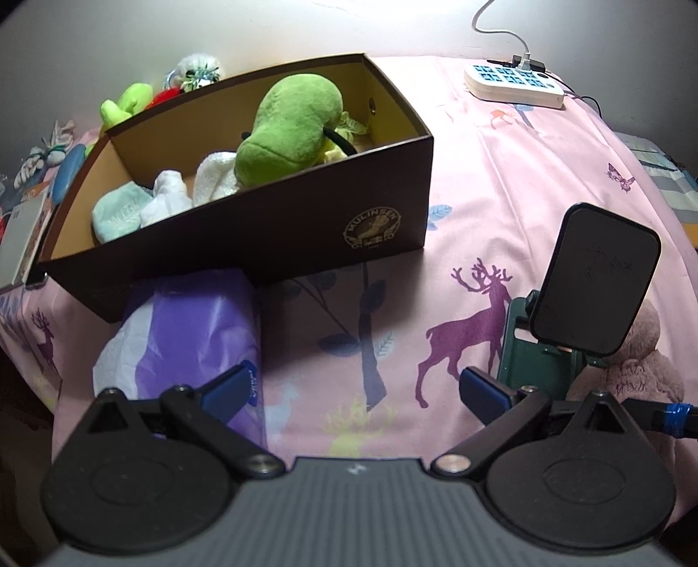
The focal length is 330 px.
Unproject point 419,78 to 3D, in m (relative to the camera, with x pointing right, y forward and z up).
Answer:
(0.098, 0.453, 0.352)

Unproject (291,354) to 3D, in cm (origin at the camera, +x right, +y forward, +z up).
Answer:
(-5.0, 23.1, -4.7)

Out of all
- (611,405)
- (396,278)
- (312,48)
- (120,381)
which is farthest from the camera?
(312,48)

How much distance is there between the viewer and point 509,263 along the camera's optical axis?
25.5cm

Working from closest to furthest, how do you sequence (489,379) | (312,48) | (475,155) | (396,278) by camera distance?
(489,379)
(396,278)
(475,155)
(312,48)

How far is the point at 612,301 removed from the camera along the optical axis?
0.14m

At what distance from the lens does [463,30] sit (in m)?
0.46

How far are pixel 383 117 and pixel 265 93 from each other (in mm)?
135

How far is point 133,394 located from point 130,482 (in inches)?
5.31

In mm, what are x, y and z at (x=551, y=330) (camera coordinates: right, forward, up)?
(111, 164, -24)

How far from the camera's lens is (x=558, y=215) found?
28.1 centimetres

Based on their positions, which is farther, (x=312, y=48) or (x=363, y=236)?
(x=312, y=48)

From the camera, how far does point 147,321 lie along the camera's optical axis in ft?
0.56

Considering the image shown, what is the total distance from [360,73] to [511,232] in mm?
232

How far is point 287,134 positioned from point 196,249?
11.1 cm

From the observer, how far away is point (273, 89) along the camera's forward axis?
237 mm

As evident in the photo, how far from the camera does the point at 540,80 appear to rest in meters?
0.40

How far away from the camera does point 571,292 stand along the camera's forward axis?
15.2cm

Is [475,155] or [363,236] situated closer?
[363,236]

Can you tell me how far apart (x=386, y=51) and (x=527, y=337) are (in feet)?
1.90

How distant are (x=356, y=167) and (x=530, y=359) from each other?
0.582 ft

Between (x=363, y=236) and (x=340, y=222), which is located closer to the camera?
(x=340, y=222)

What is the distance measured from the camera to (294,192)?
177mm
